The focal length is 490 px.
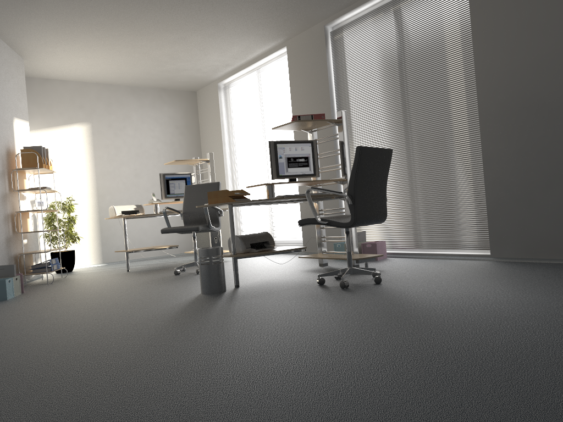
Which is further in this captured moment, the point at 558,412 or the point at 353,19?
the point at 353,19

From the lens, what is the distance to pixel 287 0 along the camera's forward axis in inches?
216

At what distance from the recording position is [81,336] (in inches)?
109

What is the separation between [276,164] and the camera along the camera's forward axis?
15.4 ft

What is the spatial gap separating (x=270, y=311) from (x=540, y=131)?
282 centimetres

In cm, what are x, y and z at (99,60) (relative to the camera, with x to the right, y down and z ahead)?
(-260, -215, 697)

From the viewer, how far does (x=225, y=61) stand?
7460 mm

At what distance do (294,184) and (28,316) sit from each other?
2568 mm

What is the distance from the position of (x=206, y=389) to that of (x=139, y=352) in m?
0.71

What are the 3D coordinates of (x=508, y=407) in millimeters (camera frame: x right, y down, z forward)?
(648, 561, 1392)

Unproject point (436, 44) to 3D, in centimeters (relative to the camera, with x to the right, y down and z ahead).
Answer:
(157, -170, 496)

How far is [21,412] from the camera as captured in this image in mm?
1671

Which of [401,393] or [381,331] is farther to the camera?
[381,331]

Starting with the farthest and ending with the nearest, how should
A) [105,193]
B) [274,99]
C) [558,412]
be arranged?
[105,193], [274,99], [558,412]

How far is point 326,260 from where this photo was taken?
5.21m

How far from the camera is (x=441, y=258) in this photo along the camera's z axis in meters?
4.96

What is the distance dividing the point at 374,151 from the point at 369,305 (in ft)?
4.11

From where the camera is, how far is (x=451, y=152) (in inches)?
193

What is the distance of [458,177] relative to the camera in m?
4.85

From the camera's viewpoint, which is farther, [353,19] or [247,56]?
[247,56]

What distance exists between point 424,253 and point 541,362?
11.5 ft

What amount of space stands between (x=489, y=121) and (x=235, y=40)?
3647 millimetres

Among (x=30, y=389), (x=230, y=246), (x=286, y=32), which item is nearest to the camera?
(x=30, y=389)
